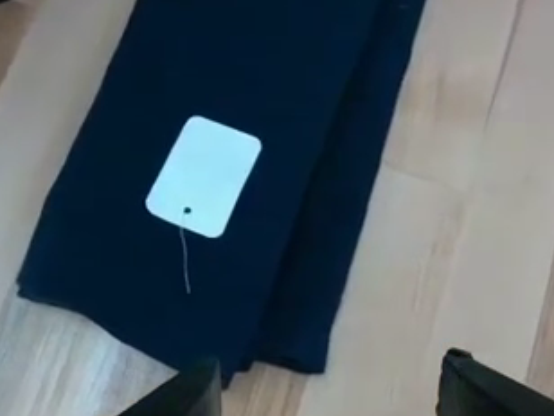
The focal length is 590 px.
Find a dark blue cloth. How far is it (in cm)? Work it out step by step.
Pixel: (294, 85)
Opposite edges: (95, 100), (372, 177)
Span in pixels = √((372 - 95)² + (177 - 100)²) = 288 px
Real span ≈ 12.7 cm
Distance = focal length · real span / span in pixels = 590 · 12.7 / 288 = 26.0 cm
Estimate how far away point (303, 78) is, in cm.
26.2
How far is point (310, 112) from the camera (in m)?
0.258
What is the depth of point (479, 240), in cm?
25.8
